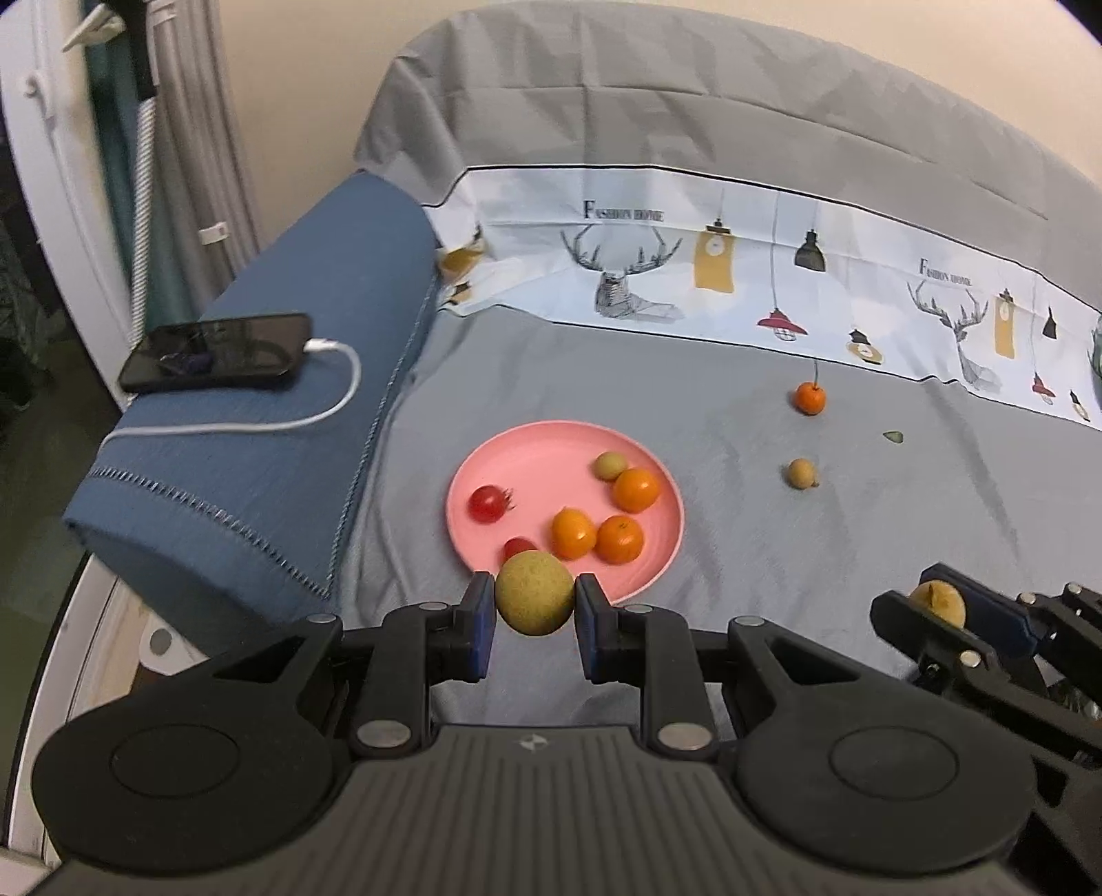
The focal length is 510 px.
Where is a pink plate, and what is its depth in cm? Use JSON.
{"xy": [538, 449], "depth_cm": 48.4}
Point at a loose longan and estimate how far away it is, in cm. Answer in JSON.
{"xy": [801, 474], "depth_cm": 46.2}
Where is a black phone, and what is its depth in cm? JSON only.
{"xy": [217, 352], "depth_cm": 32.4}
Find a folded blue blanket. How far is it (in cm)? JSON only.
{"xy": [276, 442], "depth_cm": 31.3}
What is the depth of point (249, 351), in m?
0.33
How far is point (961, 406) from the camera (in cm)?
54.1
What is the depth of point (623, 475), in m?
0.44
